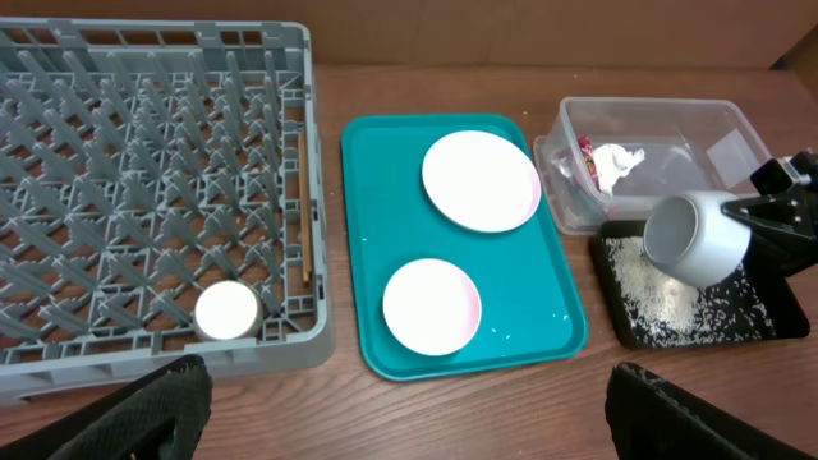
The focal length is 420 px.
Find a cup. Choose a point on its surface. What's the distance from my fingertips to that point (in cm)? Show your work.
Where the fingertips would meet: pixel (406, 377), depth ≈ 9.5 cm
Cup: pixel (697, 242), depth ≈ 44.0 cm
Forward = object depth − fingertip depth = 44.0 − 9.5 = 34.5 cm
Right of the fingertips ≈ 30.7 cm
Down from the fingertips ≈ -2.2 cm
Distance = √(forward² + right² + down²) = √(34.5² + 30.7² + (-2.2)²) = 46.2 cm
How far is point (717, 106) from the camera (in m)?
0.677
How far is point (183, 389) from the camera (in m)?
0.084
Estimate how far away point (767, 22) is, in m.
0.795
